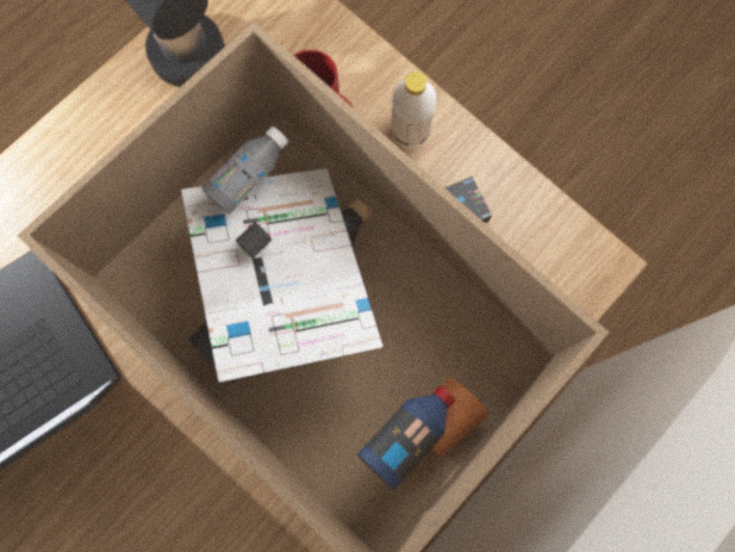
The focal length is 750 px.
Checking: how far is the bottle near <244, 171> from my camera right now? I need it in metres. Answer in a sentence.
That's 1.011 m.
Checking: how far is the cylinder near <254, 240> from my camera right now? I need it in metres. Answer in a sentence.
That's 0.992 m.
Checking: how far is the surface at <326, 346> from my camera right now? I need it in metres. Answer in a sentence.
That's 0.964 m.
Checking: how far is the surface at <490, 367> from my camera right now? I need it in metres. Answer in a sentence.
That's 1.094 m.
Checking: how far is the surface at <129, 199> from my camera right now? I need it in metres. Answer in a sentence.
That's 1.045 m.
